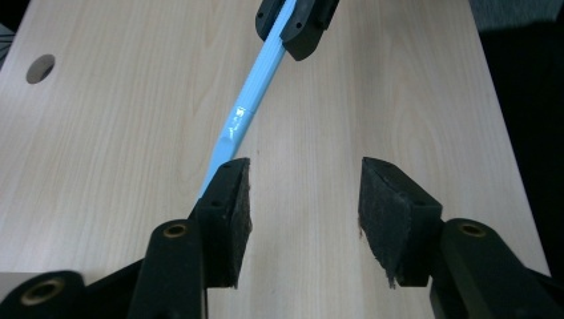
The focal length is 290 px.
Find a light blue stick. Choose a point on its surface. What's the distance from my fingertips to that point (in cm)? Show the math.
Where the fingertips would meet: at (306, 178), depth ≈ 11.4 cm
Light blue stick: at (270, 55), depth ≈ 14.9 cm
Forward = object depth − fingertip depth = 14.9 − 11.4 = 3.5 cm
Right of the fingertips ≈ -1.5 cm
Down from the fingertips ≈ -6.1 cm
Total distance = √(forward² + right² + down²) = √(3.5² + (-1.5)² + (-6.1)²) = 7.2 cm
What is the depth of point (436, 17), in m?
0.251
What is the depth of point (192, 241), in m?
0.067
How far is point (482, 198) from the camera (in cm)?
19.3
